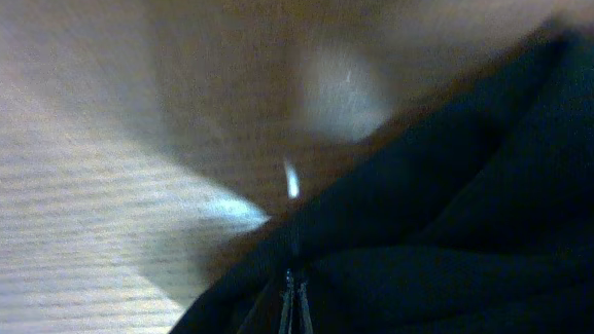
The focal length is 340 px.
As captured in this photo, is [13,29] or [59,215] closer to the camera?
[13,29]

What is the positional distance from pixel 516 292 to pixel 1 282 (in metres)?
0.182

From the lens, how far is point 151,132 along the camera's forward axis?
3.77 inches

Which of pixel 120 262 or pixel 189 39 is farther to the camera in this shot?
pixel 120 262

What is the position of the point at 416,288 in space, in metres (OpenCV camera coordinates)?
(0.039, 0.040, 0.109)

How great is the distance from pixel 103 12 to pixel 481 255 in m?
0.127

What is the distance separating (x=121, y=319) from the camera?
0.130m

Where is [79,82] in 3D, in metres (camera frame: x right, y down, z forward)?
(-0.059, -0.023, 0.089)

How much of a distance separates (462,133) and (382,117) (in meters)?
0.023

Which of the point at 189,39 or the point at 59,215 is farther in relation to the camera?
the point at 59,215

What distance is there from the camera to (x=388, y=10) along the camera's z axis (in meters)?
0.083

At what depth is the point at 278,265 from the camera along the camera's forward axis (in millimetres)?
110

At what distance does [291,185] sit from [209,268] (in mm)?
45

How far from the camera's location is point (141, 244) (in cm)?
11.4

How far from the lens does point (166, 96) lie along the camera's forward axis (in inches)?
3.59

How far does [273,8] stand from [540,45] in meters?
0.070

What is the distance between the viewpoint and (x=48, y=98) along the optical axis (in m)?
0.091

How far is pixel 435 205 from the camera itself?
0.335ft

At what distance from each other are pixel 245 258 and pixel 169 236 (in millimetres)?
27

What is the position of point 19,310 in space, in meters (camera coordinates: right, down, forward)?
(-0.109, 0.056, 0.127)

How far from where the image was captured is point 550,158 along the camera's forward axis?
92 millimetres
